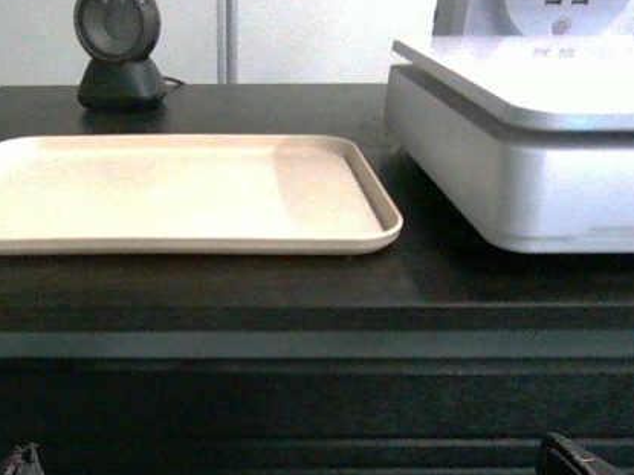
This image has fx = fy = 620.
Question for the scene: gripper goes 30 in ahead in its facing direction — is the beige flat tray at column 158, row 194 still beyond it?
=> No.
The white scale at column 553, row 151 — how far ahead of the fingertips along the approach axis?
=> Approx. 22 cm.
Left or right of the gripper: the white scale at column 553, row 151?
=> Right.
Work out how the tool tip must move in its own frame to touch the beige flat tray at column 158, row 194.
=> Left: 6 cm, down: 8 cm, forward: 36 cm.
